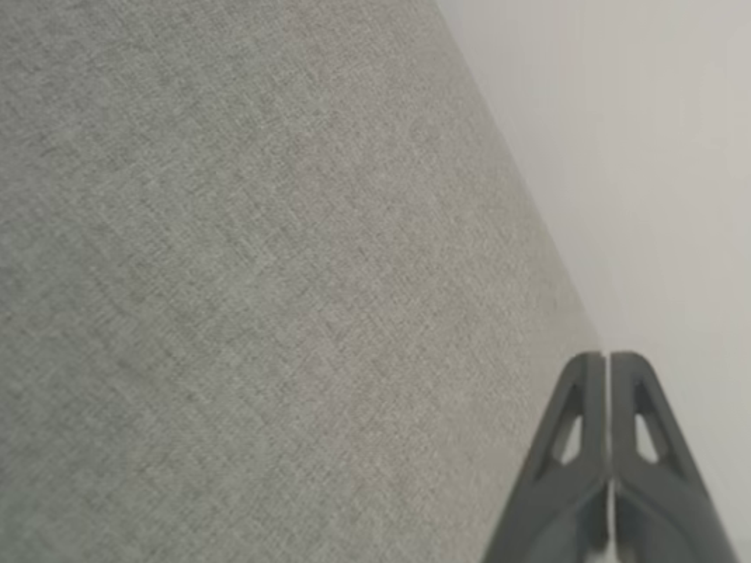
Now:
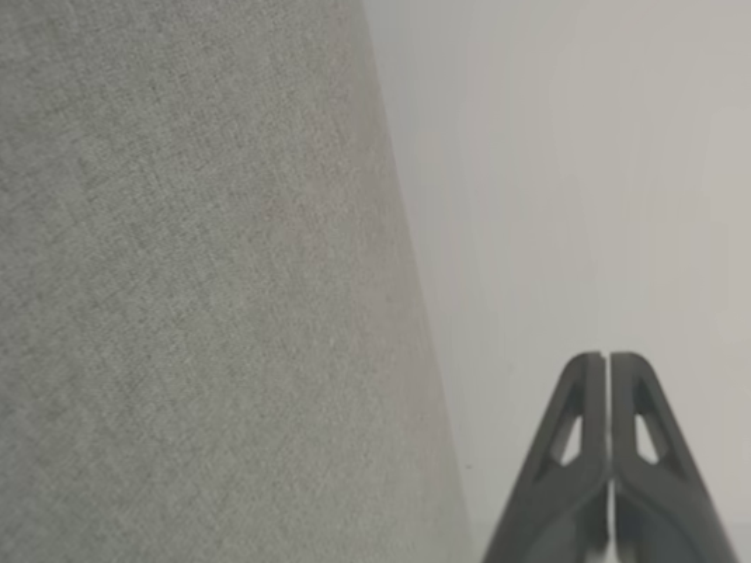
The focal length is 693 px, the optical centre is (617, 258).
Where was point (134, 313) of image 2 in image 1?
[389, 428]
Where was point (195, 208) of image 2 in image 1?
[411, 332]
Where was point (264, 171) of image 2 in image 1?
[454, 286]
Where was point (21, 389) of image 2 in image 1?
[328, 505]
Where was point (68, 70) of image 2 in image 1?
[299, 257]
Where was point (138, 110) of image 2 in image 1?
[352, 269]
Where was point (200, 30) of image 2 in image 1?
[377, 191]
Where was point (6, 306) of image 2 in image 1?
[303, 445]
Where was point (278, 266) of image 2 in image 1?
[485, 360]
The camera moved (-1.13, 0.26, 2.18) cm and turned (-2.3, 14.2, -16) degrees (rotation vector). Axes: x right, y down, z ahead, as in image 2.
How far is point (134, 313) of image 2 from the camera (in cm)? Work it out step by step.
Same point in image 1: (389, 428)
Lens distortion: too large to triangulate
Estimated depth ≈ 18.4 cm
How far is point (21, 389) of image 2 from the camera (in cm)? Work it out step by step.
Same point in image 1: (328, 505)
Lens distortion: too large to triangulate
Estimated depth ≈ 15.1 cm
